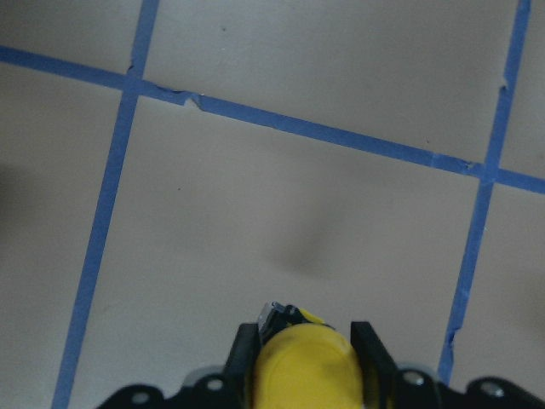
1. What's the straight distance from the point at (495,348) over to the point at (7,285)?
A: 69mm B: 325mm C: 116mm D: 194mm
B
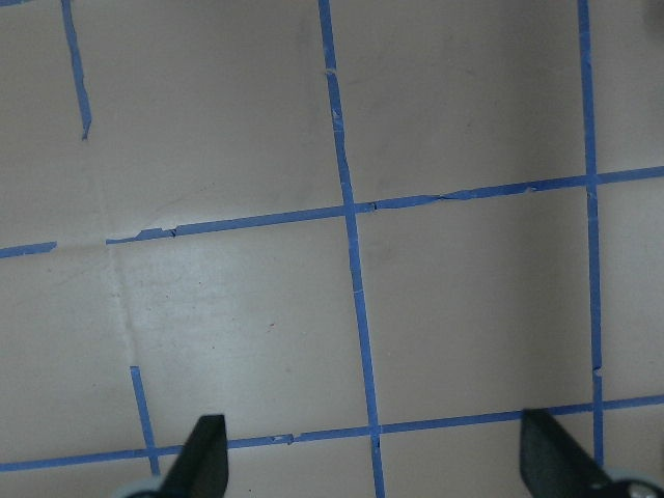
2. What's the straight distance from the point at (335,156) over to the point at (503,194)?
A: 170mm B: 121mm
A
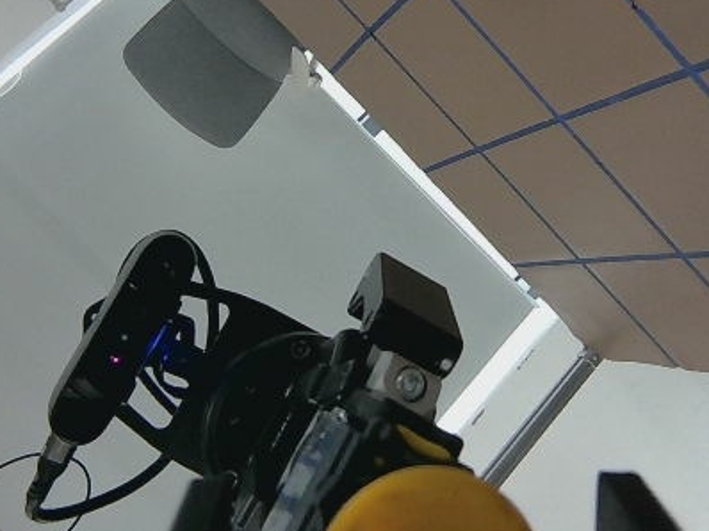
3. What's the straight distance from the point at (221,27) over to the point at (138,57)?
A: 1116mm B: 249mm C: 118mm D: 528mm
B
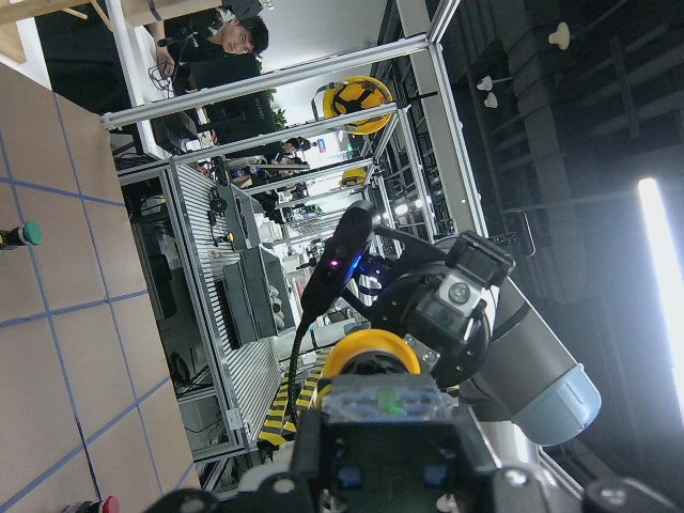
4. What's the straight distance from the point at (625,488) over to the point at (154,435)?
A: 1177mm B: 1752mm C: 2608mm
A
